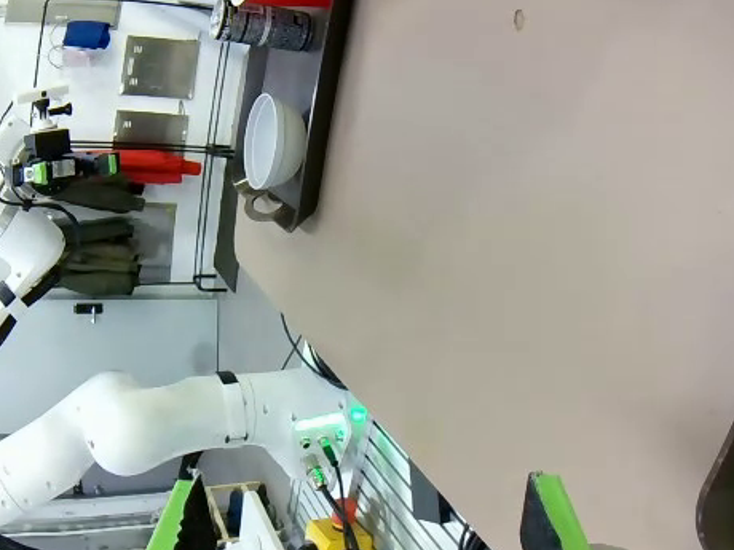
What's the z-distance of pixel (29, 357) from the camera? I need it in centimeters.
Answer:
361.3
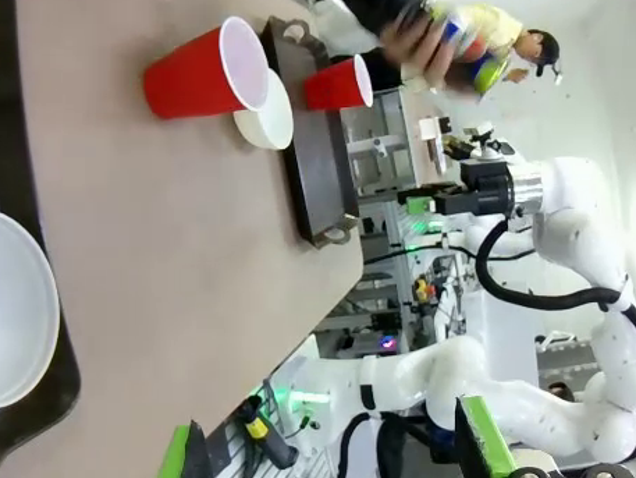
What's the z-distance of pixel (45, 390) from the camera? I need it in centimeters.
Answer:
32.8
